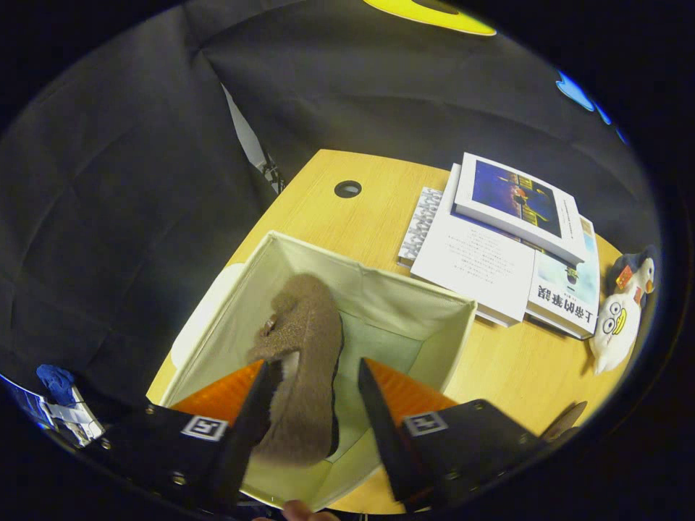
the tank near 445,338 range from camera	not in view
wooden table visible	Y
